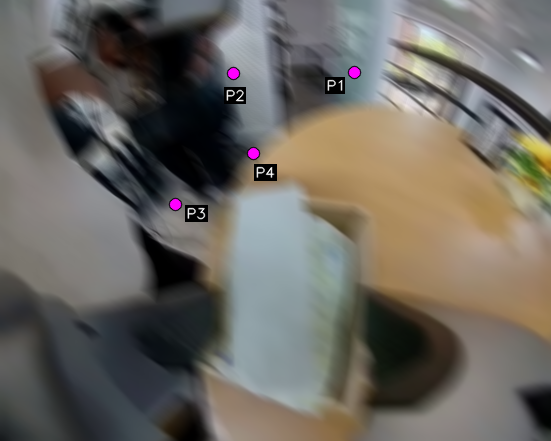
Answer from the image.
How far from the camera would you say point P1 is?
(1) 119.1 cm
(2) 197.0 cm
(1)
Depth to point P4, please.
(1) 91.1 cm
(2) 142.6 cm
(2)
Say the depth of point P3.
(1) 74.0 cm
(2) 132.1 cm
(2)
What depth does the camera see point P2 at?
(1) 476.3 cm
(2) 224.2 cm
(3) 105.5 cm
(3)
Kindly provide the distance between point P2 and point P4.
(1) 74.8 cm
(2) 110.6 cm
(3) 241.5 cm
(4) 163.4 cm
(1)
